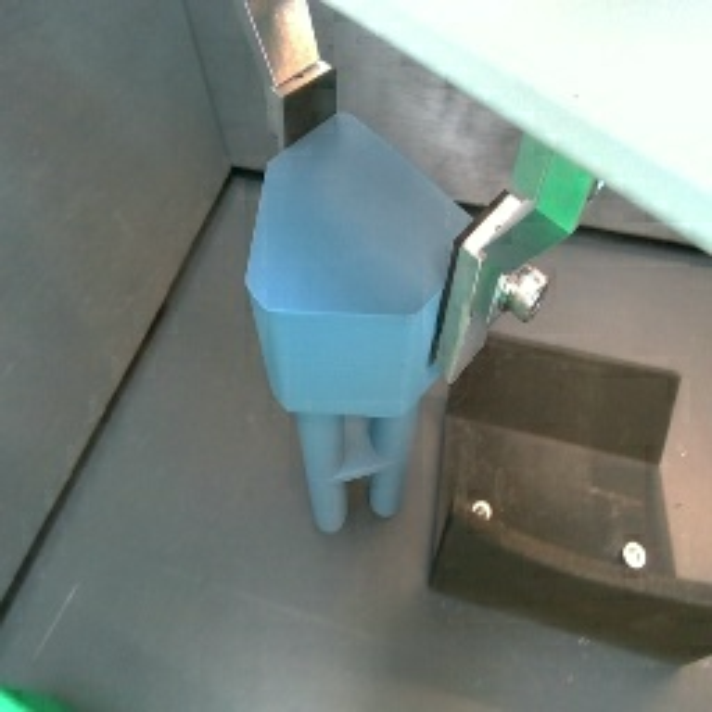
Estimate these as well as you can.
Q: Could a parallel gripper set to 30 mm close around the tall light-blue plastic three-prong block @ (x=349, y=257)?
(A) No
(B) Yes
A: (A) No
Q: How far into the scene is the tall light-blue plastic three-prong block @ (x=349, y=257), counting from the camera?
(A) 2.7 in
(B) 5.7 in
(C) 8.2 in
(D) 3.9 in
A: (B) 5.7 in
